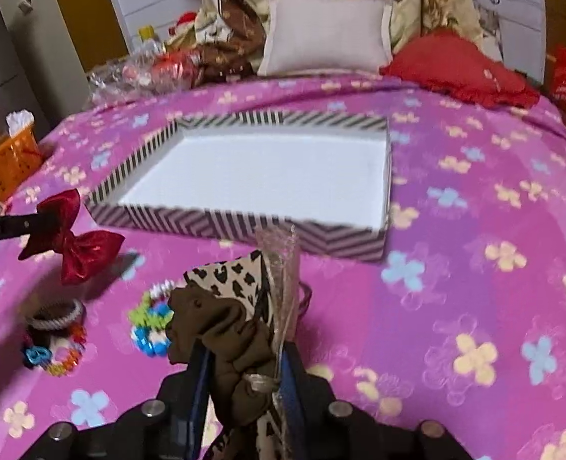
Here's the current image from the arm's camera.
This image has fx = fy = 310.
Comparing the spot at 27,339 with the spot at 133,35, the nearer to the camera is the spot at 27,339.
The camera depth at the spot at 304,215 is 292 millimetres.
Along the optical axis, the spot at 169,155 is offset behind the spot at 159,383 by 263 millimetres.
The camera depth at the spot at 468,104 is 514 millimetres.
From where the picture was taken, the spot at 311,405 is about 77 millimetres away.
